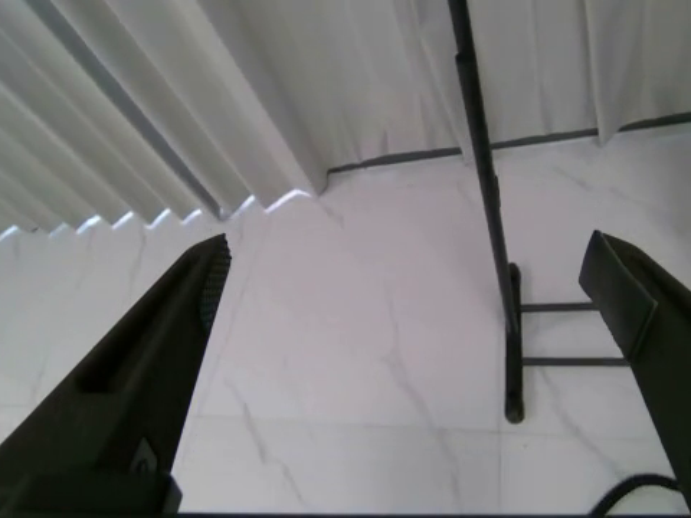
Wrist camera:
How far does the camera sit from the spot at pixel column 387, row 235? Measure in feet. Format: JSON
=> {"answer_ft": 4.8}
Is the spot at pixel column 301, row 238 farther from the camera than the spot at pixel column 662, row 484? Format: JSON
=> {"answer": true}
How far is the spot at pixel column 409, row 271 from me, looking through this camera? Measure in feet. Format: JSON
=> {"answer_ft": 4.5}
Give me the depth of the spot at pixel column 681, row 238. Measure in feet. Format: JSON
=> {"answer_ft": 3.7}
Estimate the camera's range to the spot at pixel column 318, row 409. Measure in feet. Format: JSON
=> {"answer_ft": 4.0}
